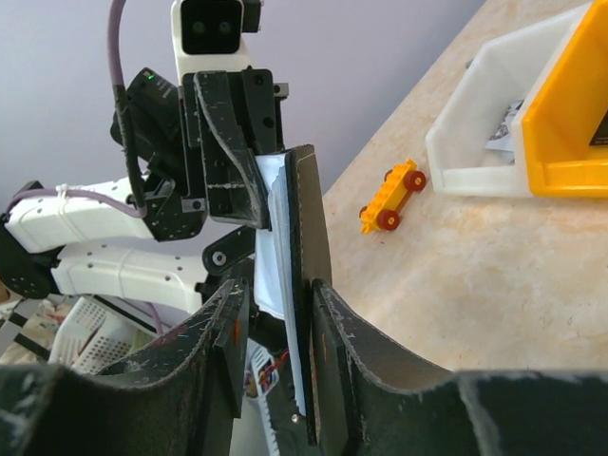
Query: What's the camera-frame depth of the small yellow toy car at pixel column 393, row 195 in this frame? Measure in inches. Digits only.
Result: 21.7
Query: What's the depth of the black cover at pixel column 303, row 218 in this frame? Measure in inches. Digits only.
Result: 5.7
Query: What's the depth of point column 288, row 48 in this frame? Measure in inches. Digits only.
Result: 29.2
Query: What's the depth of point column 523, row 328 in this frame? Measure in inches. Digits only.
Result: 13.1
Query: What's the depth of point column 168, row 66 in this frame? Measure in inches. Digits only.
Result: 27.6
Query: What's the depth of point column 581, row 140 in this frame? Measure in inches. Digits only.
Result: 14.7
